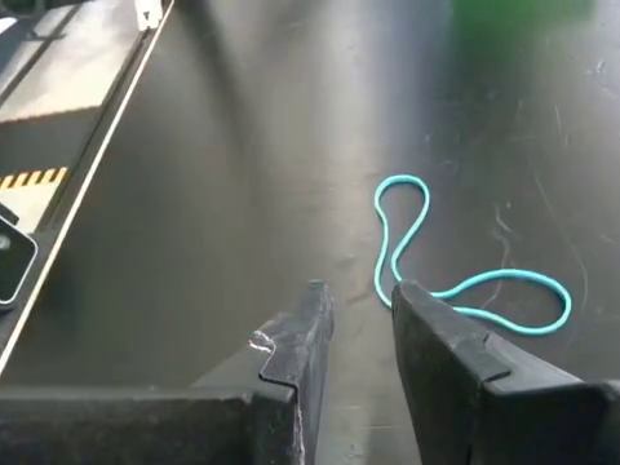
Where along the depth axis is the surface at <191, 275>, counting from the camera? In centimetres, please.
About 23.1 cm from the camera.
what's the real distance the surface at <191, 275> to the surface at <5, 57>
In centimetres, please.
Roughly 41.4 cm.
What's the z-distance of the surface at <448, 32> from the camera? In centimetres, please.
The camera is 32.7 cm from the surface at <448, 32>.
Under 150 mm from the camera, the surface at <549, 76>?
nope
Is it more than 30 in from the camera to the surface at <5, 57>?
nope
